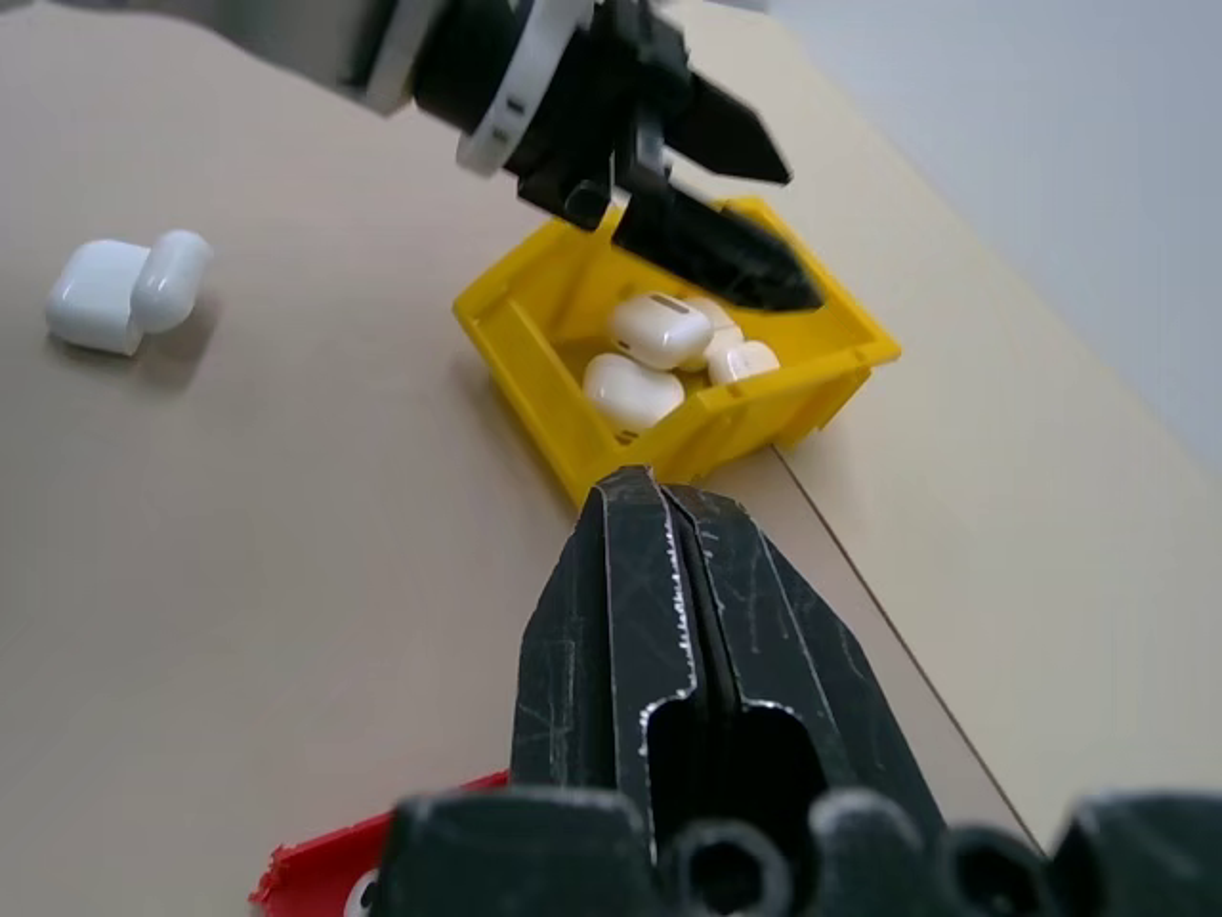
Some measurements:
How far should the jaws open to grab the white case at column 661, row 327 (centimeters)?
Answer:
5 centimeters
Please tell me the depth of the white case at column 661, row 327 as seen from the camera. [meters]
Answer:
0.38 meters
